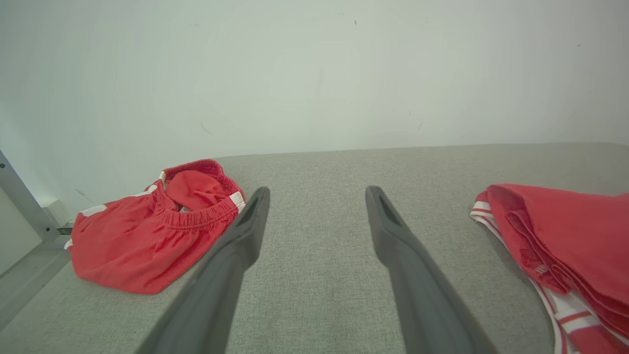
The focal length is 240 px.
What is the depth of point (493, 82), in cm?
58.7
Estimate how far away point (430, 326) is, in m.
0.062
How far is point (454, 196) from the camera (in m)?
0.316
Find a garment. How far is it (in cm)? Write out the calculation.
Location: (140, 240)
Endpoints: (76, 273), (241, 191)
Span in the image = sqrt((241 - 76)^2 + (273 - 191)^2) = 184 px
Actual span ≈ 20.0 cm
Distance from the camera = focal length * actual span / span in the image = 240 * 20.0 / 184 = 26.1 cm
